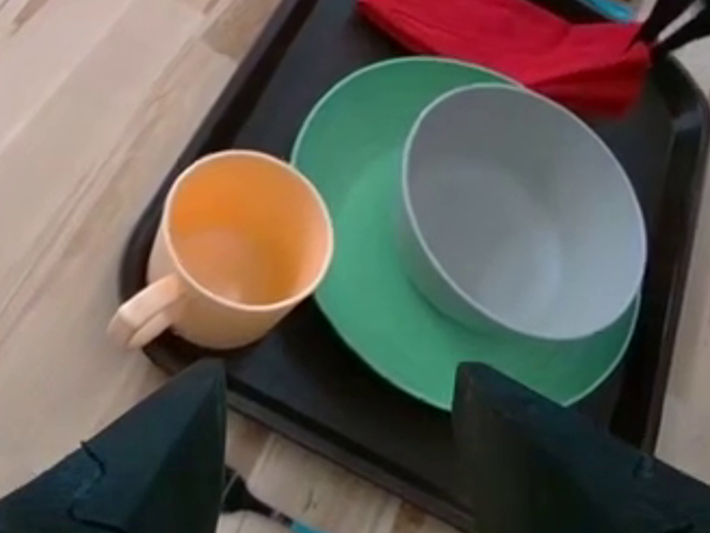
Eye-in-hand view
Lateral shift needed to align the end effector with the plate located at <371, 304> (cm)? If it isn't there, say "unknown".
right by 4.3 cm
